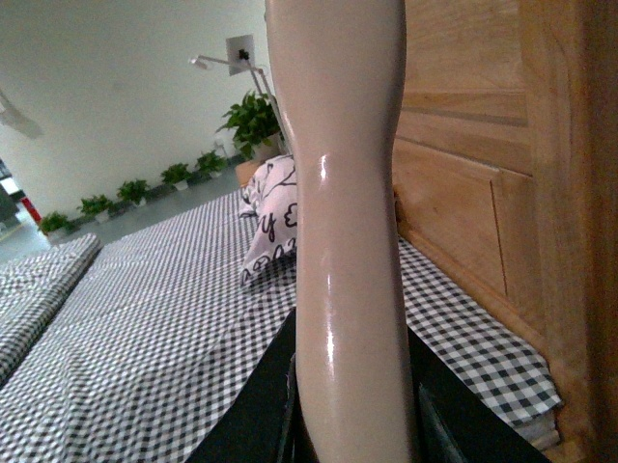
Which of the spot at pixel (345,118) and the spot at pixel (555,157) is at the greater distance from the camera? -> the spot at pixel (555,157)
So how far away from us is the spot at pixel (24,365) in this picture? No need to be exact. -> 909 millimeters
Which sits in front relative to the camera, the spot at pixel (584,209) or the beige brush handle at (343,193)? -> the beige brush handle at (343,193)
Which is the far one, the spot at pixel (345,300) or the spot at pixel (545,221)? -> the spot at pixel (545,221)
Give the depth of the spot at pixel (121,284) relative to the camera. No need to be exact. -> 1187 millimeters
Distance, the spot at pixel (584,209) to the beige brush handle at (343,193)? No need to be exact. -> 331 millimeters
